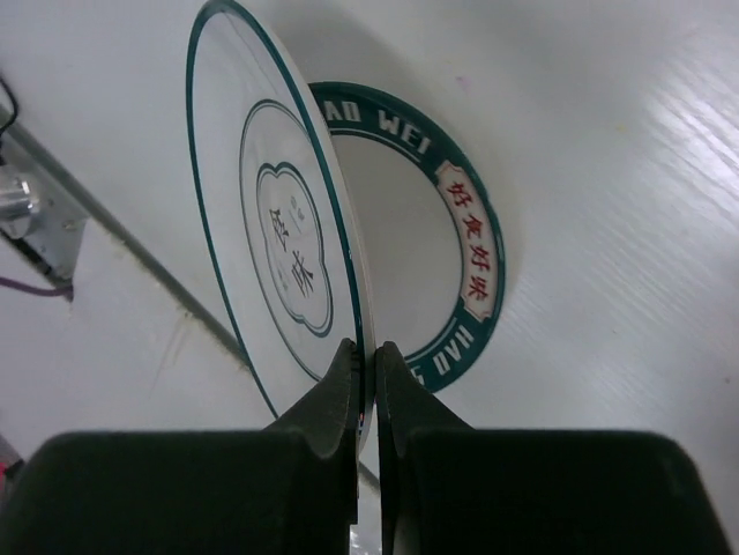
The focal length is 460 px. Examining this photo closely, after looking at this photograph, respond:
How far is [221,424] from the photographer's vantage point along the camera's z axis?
0.411 meters

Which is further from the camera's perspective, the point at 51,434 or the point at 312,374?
the point at 51,434

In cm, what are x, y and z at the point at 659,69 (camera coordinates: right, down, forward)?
(12.0, -8.5, 18.9)

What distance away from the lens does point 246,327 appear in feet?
0.799

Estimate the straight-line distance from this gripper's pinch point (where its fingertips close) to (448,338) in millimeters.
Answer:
133

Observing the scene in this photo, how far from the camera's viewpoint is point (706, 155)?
0.633 ft

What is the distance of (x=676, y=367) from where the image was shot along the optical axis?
22.8 centimetres

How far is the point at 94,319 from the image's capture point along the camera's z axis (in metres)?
0.441

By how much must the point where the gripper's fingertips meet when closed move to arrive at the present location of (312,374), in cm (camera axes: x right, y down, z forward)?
(-2.6, 2.2, 6.2)

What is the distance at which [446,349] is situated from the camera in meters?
0.275

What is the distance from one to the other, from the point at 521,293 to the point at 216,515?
0.238m

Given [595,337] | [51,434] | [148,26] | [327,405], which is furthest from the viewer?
[51,434]

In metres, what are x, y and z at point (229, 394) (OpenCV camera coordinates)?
(-0.123, 0.103, 0.391)

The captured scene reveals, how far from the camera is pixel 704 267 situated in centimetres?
20.7

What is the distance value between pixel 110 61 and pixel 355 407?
33.8 centimetres

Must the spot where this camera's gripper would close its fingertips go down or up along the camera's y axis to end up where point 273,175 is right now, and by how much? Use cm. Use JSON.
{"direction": "up", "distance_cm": 6.3}

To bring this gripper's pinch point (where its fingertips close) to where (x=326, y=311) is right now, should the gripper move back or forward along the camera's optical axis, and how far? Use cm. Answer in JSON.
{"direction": "forward", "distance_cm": 3.7}

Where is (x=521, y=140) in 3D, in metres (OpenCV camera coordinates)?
(0.073, -0.066, 0.223)

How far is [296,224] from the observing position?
0.603 feet

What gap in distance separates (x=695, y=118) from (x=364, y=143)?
0.511ft

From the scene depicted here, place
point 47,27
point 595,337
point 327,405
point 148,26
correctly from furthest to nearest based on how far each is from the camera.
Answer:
point 47,27
point 148,26
point 595,337
point 327,405

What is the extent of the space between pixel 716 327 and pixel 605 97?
12.1 centimetres

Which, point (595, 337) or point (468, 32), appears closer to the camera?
point (468, 32)

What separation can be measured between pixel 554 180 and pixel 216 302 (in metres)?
0.264

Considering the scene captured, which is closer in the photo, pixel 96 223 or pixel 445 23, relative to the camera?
pixel 445 23

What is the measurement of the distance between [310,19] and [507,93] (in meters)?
0.114

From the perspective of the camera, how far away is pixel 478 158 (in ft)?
0.771
